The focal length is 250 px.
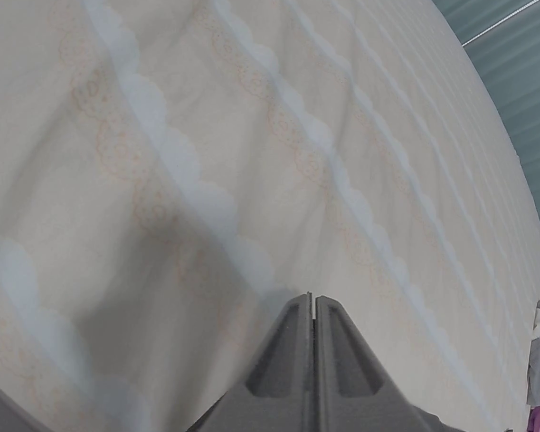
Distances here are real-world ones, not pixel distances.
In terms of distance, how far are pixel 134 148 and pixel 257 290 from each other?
78 millimetres

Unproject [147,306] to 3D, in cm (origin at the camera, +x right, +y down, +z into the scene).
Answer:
(-4.6, 3.4, 8.8)

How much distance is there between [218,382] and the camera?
0.306 ft

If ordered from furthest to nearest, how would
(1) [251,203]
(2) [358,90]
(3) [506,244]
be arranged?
(3) [506,244] → (2) [358,90] → (1) [251,203]

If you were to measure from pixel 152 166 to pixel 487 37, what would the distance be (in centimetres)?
157.2

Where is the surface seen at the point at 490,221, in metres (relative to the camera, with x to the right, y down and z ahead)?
(0.329, 0.022, 0.284)

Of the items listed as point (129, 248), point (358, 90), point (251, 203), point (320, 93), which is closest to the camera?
point (129, 248)

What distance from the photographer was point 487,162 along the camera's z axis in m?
0.35

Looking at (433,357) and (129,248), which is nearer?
(129,248)

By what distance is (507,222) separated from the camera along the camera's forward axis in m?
0.34

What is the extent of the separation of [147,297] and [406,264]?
0.526 ft

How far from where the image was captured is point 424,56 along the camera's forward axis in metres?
0.30

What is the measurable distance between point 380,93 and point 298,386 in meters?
0.23

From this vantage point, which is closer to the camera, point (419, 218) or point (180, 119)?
point (180, 119)

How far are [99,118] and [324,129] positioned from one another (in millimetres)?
121

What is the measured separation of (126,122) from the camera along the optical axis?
92mm

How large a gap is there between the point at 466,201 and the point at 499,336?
0.21m

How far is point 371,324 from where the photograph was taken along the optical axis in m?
0.14

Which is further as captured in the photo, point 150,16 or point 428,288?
point 428,288

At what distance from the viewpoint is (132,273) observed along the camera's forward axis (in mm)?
87

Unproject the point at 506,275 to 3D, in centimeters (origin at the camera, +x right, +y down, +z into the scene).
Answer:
(37.4, 11.6, 28.8)

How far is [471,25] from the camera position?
0.76 meters

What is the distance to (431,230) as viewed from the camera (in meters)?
0.19
